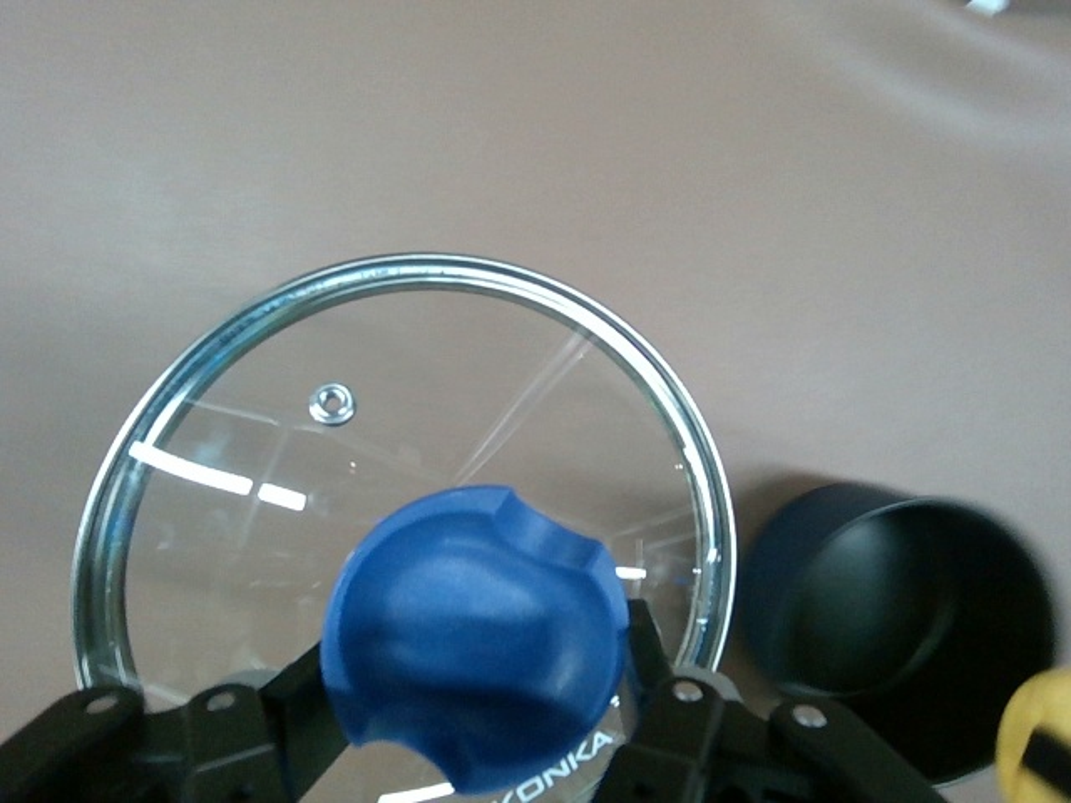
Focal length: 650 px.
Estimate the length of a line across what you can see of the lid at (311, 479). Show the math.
Real size ≈ 17.5 cm
Edge pixels: (90, 496), (712, 449)
Apparent size = √((712 − 90)² + (496 − 449)²) = 624 px
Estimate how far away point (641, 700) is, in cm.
11.9
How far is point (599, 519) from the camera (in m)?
0.422
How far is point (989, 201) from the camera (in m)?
0.436
